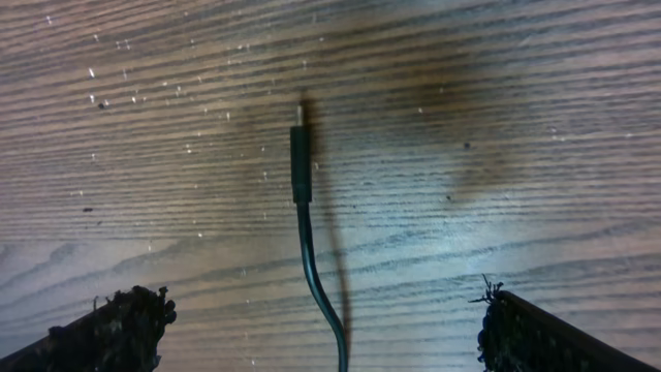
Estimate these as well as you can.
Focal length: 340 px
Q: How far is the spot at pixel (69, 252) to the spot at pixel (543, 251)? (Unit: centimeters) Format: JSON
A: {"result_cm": 23.1}
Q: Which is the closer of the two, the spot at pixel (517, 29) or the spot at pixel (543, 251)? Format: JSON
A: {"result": "spot at pixel (517, 29)"}
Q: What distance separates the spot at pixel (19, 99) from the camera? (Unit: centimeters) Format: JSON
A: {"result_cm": 14.8}
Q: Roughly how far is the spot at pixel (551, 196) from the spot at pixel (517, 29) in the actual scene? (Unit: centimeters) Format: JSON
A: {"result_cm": 5.7}
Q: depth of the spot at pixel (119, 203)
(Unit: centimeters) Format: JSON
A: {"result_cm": 16.0}
